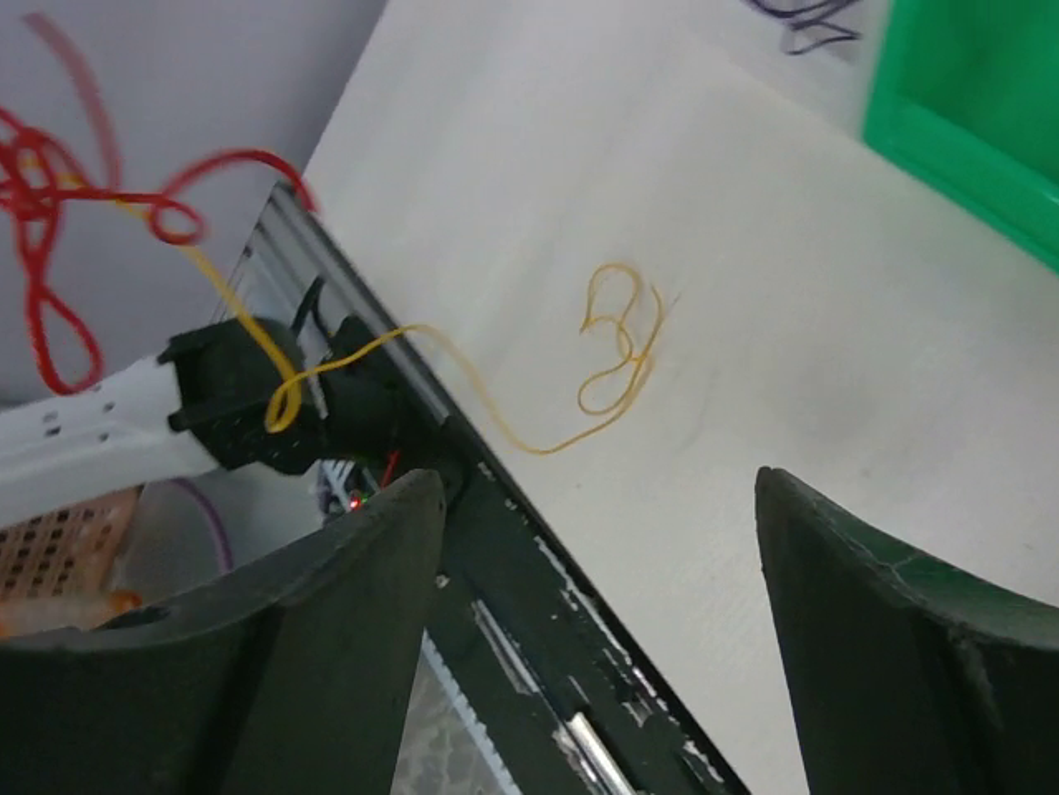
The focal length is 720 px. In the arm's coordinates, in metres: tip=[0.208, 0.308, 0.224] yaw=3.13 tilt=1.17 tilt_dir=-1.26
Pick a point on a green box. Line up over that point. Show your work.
Green box: at (1056, 106)
Spot straight below the gripper: (886, 506)
Gap right in the picture ≈ 0.081 m
Gap up in the picture ≈ 0.161 m
Picture right, in the arm's axes = (cos(yaw), sin(yaw)) = (cos(3.13), sin(3.13)) = (-1.000, 0.012)
Picture up, in the arm's axes = (-sin(yaw), cos(yaw)) = (-0.012, -1.000)
Move = gap right * picture right + gap up * picture up = 0.081 * (-1.000, 0.012) + 0.161 * (-0.012, -1.000) = (-0.083, -0.160) m
Goal = tip + move = (0.208, 0.308) + (-0.083, -0.160) = (0.125, 0.148) m
Distance to move = sqrt((-0.083)^2 + (-0.160)^2) = 0.180 m
Lined up to begin with (within 0.02 m)? 0.180 >= 0.02, so no
